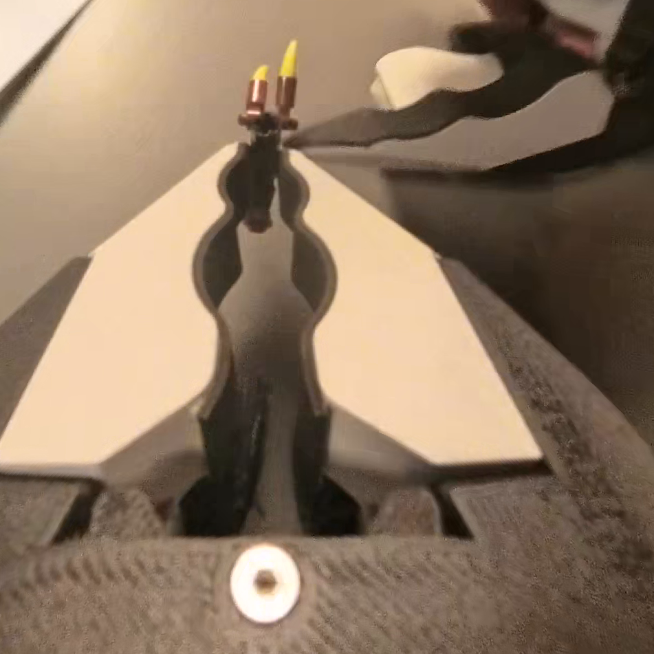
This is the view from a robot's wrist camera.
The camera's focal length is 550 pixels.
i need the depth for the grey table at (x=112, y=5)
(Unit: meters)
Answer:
Estimated at 0.172 meters.
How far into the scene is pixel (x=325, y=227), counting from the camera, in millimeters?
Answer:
Roughly 102 millimeters.
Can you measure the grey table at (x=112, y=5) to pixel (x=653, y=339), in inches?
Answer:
About 9.2 inches.
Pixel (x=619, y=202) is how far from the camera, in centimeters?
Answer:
About 23.7 centimeters.
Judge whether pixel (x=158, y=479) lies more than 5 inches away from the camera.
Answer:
no
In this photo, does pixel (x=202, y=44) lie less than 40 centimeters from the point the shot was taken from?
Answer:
yes
